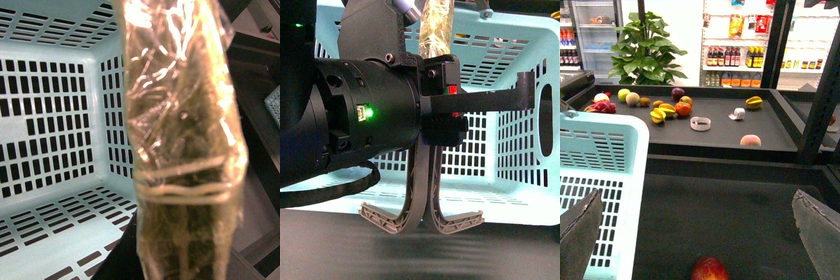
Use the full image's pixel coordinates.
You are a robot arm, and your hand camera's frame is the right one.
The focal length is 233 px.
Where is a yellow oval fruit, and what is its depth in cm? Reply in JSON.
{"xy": [667, 108], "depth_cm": 123.9}
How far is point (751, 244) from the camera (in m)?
0.60
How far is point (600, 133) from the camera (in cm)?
39.3
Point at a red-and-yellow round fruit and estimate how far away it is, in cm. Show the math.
Position in the image: (708, 269)
Edge pixels: (693, 268), (725, 268)
Apparent size = 725 - 693 = 32 px
True size: about 6.7 cm
Depth = focal length * true size / apparent size = 233 * 6.7 / 32 = 48.8 cm
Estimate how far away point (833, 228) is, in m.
0.08
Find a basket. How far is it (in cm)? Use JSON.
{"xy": [561, 128], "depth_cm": 38.7}
